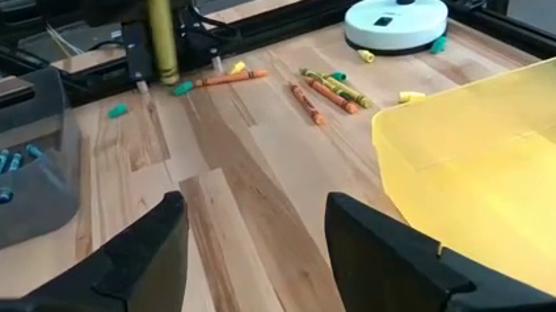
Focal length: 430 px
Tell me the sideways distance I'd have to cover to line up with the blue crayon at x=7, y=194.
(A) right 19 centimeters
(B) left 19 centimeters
B
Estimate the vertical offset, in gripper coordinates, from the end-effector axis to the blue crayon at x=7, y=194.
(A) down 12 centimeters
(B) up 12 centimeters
A
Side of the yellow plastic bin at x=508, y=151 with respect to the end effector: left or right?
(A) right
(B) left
A
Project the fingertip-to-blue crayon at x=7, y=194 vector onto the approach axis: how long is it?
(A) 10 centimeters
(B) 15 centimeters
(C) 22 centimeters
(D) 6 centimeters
C
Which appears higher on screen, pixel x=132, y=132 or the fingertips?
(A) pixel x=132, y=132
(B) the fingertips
A
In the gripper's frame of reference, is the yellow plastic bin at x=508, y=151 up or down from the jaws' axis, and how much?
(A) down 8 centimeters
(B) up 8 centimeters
A
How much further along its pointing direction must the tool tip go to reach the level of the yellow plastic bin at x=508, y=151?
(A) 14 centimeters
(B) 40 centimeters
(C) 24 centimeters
C
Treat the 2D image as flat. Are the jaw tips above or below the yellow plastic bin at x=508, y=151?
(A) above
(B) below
B
